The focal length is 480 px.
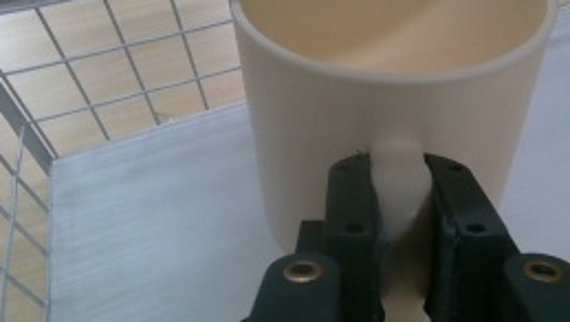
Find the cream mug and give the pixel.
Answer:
[395,76]

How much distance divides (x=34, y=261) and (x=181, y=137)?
0.271 ft

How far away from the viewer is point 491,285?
0.073 meters

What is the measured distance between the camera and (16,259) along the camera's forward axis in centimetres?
22.5

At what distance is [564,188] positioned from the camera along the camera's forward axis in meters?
0.185

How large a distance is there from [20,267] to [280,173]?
5.53 inches

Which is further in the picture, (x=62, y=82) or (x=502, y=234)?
(x=62, y=82)

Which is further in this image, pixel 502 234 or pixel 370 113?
pixel 370 113

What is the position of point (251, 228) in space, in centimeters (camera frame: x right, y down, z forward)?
(-1.3, 2.7, 19.7)

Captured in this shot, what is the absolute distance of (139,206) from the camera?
21.6cm

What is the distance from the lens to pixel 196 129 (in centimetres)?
24.6

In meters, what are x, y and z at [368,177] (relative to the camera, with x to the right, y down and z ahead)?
(0.017, 0.003, 0.092)

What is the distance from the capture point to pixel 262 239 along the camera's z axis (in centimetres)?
19.3

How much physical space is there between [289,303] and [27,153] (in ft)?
0.827

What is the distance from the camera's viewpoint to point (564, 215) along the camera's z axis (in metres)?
0.177

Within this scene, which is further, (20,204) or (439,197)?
(20,204)

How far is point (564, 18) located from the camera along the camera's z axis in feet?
0.902

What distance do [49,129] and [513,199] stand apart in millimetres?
247
